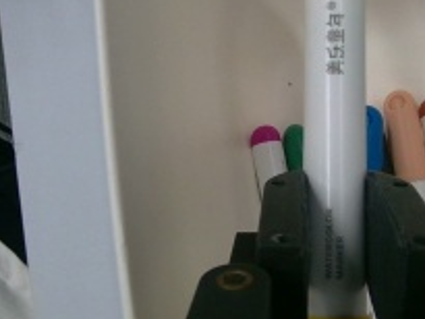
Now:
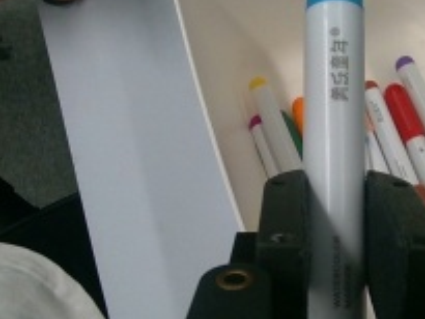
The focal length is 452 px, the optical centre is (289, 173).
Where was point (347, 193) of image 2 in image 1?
moved
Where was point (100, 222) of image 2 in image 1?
[41, 237]
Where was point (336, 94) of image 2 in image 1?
moved
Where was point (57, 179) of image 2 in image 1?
hidden
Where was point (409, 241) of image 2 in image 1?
on the gripper
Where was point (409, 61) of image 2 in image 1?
out of view
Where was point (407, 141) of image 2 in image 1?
out of view
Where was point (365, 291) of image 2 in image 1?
on the gripper
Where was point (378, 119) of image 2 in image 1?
out of view
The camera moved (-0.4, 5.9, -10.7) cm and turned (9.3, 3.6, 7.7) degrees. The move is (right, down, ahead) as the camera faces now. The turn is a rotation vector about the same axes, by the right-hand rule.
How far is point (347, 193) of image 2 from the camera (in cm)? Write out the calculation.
In image 1: it moved, so can't triangulate
Depth: about 9.9 cm
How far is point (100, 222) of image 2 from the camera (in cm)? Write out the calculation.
In image 1: (41, 237)
Lens distortion: small
Corrected for the turn = (41, 237) rotated by (-9.3, -3.6, -7.7) degrees = (8, 356)
Disparity in y = 356 - 222 = 134 px
Pixels from centre = 356 - 173 = 183 px
Depth = (focal length * move down - pixels from centre * move ahead) / disparity = (452 * 5.9 - 183 * (-10.7)) / 134 = (2666.8 - (-1958.1)) / 134 = 4624.9 / 134 = 34.5 cm
